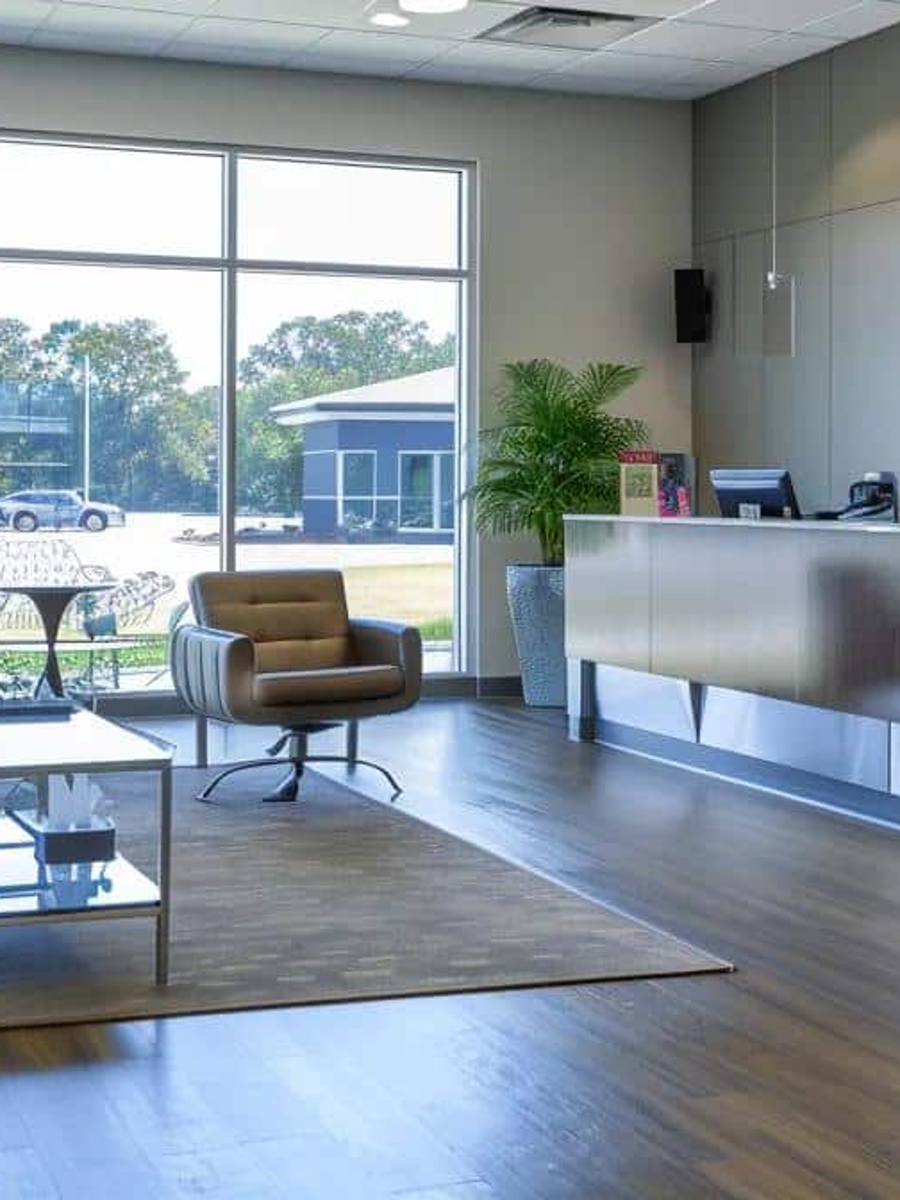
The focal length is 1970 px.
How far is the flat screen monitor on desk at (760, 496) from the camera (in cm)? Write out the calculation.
Edges: (712, 494), (797, 494)
Physical size: about 32.7 cm
Size in the image = 797 - 712 = 85 px
Depth = focal length * physical size / size in the image = 1970 * 32.7 / 85 = 757.9 cm
